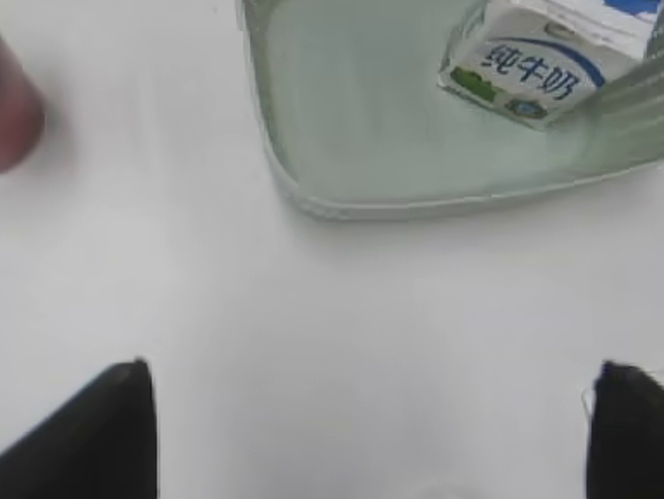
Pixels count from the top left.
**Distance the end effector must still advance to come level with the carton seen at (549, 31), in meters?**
approximately 0.260 m

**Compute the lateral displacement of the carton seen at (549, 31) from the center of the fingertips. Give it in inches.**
right by 3.0 in

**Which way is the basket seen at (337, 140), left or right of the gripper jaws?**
left

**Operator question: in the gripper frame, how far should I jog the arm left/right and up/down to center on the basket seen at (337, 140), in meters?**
left by 0.015 m, then down by 0.054 m

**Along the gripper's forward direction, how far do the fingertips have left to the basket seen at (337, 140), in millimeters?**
approximately 328 mm

